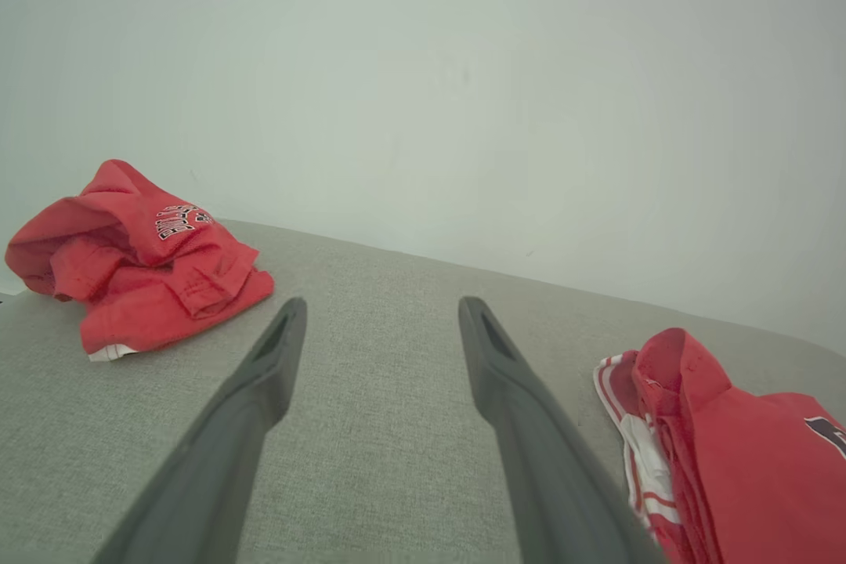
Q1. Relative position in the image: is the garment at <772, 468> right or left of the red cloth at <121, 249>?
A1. right

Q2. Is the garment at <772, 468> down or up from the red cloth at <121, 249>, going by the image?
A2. down

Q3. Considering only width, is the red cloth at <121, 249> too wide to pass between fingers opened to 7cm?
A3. yes

